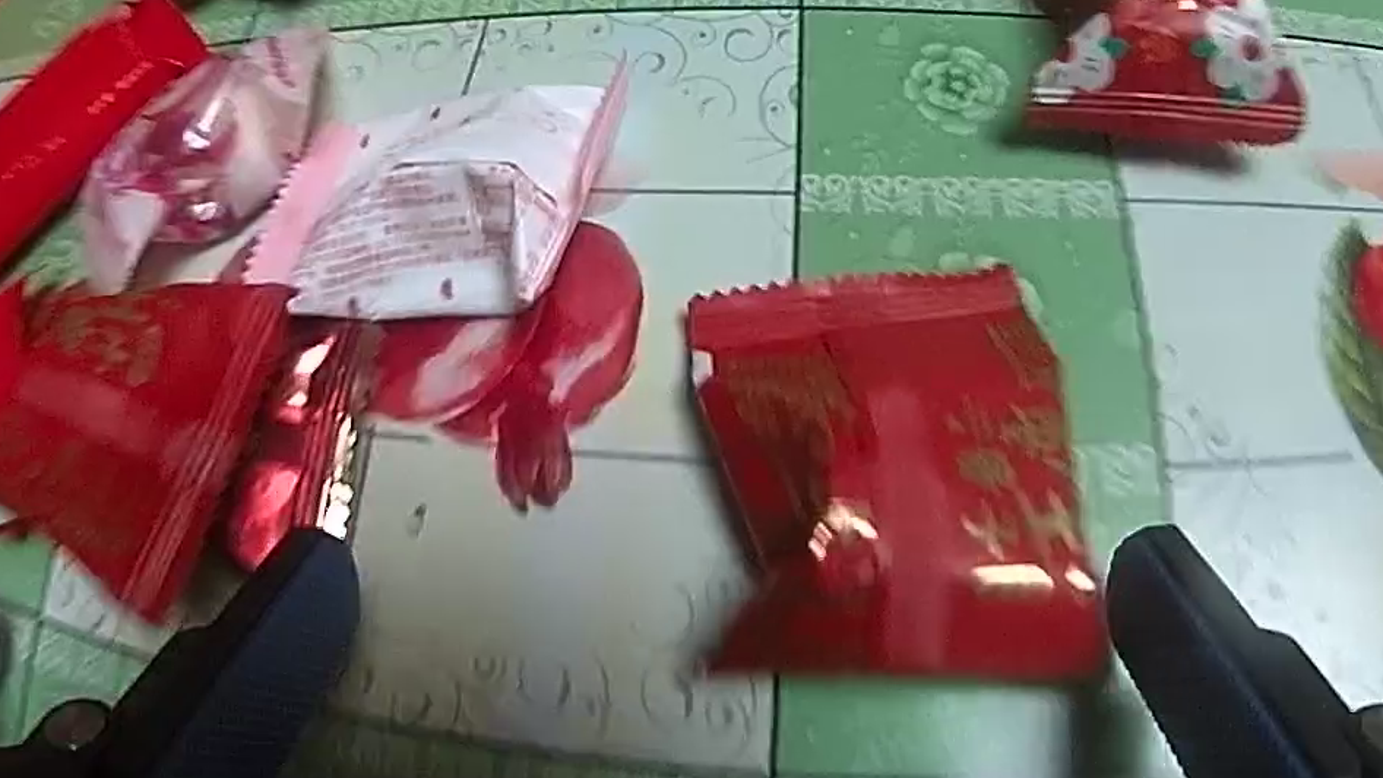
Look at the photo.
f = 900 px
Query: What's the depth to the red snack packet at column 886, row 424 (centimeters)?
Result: 11.1
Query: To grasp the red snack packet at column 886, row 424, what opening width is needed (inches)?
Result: 1.8
